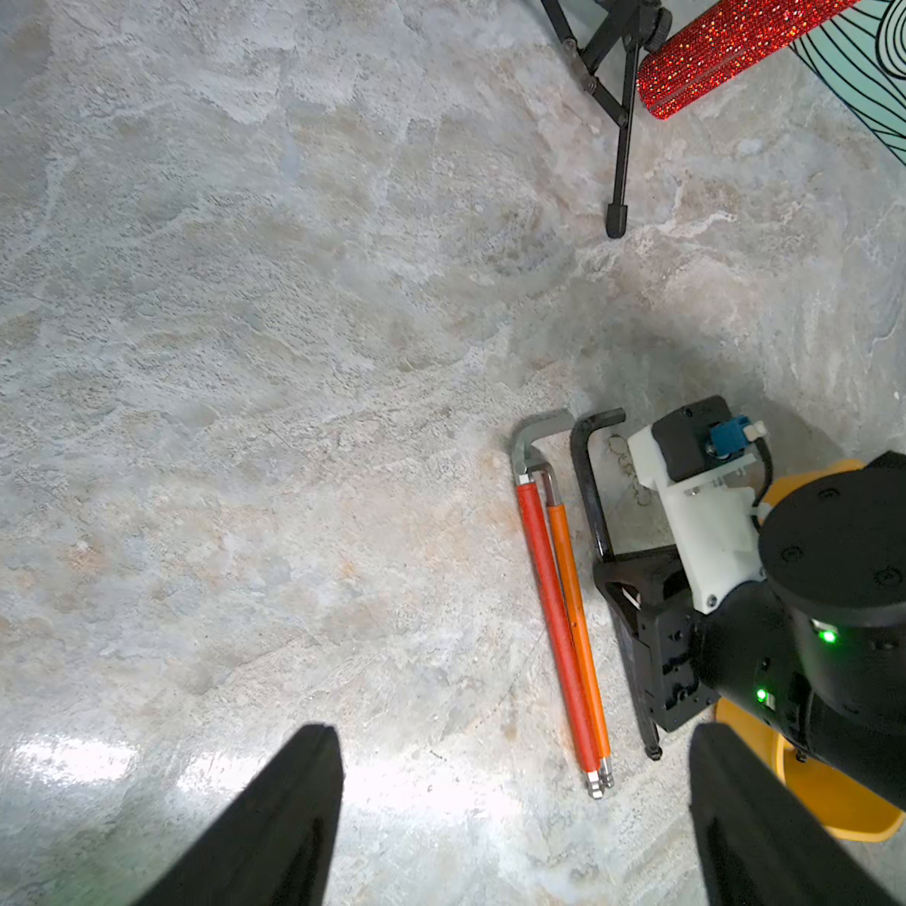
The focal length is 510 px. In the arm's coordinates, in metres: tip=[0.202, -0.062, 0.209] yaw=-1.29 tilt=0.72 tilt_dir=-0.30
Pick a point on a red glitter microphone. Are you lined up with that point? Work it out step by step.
Red glitter microphone: at (742, 29)
Where the gripper would land if lowered straight down: (352, 597)
Offset right in the picture ≈ 0.187 m
Offset up in the picture ≈ 0.299 m
Picture right, in the arm's axes = (cos(yaw), sin(yaw)) = (cos(-1.29), sin(-1.29)) = (0.277, -0.961)
Picture up, in the arm's axes = (-sin(yaw), cos(yaw)) = (0.961, 0.277)
Move = offset right * picture right + offset up * picture up = 0.187 * (0.277, -0.961) + 0.299 * (0.961, 0.277) = (0.339, -0.097) m
Target = tip + move = (0.202, -0.062) + (0.339, -0.097) = (0.541, -0.159) m
Length of the move = sqrt(0.339^2 + (-0.097)^2) = 0.353 m
Lined up (within 0.02 m)? 0.353 >= 0.02, so no
